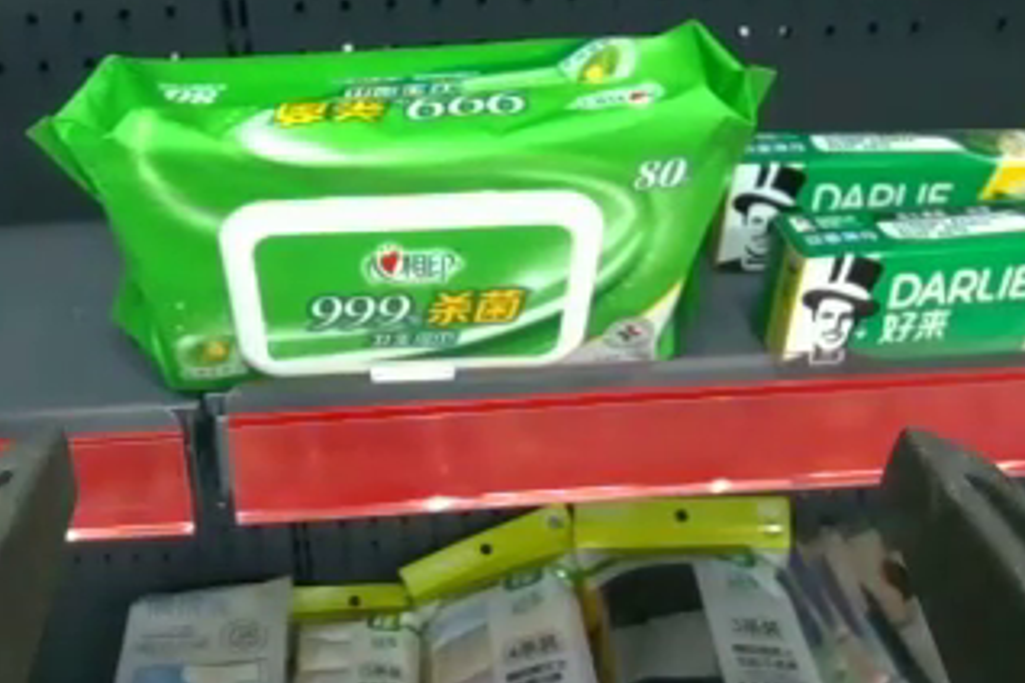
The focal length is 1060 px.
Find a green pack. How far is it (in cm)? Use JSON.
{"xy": [414, 211], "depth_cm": 31.2}
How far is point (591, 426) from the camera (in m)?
0.373
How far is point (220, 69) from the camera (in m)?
0.339
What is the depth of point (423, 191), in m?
0.309
